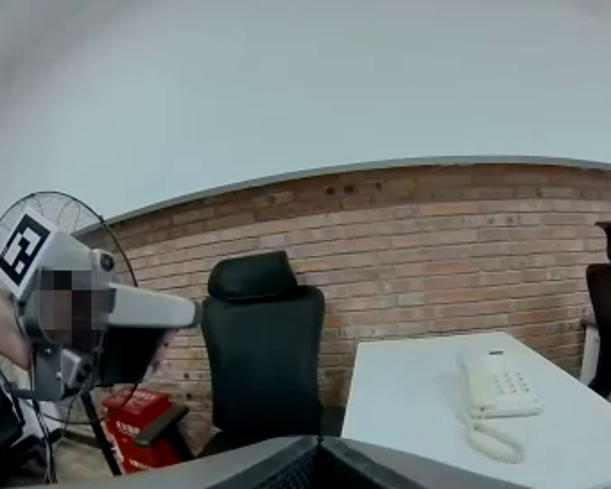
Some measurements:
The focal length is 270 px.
Query: At which pixel can you see the brick wall, and how far away, in centimeters?
Result: [461, 242], 101.1 cm
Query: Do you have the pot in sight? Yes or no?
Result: no
